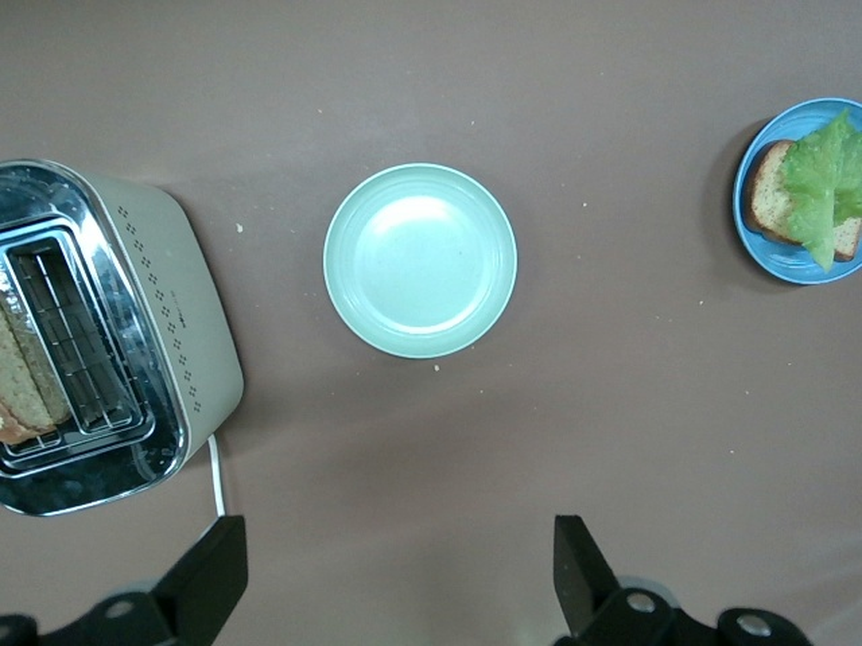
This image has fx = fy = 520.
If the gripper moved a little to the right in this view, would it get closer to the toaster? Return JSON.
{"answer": "no"}

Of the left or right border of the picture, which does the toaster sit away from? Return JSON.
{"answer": "right"}

